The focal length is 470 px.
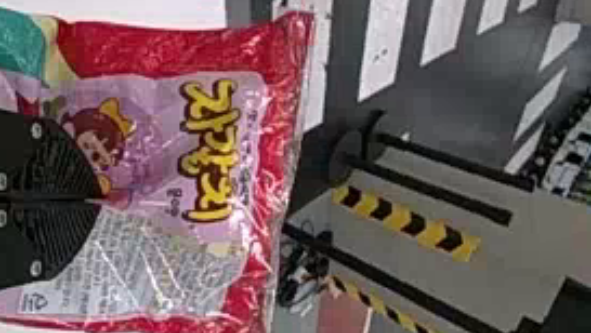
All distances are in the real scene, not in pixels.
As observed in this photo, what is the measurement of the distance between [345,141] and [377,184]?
0.36 m

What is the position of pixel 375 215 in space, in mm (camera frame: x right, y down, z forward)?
(419, 265, 2574)

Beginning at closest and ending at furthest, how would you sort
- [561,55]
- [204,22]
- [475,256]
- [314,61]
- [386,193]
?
[204,22] < [314,61] < [475,256] < [386,193] < [561,55]

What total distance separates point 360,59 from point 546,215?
130.0cm

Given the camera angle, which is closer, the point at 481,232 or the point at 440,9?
the point at 481,232

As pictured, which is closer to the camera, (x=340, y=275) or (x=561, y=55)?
(x=340, y=275)

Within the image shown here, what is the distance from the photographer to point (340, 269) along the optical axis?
114.47 inches

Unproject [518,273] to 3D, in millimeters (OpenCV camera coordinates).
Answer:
(1032, 506, 2290)

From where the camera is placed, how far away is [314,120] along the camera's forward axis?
7.570ft

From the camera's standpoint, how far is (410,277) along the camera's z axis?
2636 mm

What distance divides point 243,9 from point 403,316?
1.94m

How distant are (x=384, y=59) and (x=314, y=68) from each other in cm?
66.6

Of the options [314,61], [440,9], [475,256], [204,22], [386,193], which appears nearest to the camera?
[204,22]

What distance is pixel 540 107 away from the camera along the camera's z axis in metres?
7.25

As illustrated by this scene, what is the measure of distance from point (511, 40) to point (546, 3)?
2.878 feet

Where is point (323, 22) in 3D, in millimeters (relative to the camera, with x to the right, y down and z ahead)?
(111, -613, 2076)

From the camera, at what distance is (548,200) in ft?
9.05

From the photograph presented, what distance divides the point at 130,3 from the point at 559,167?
9365mm

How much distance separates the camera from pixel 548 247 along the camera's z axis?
2.41 metres

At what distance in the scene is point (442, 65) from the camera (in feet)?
11.25

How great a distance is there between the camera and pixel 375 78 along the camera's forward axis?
2670mm

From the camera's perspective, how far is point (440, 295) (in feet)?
8.38
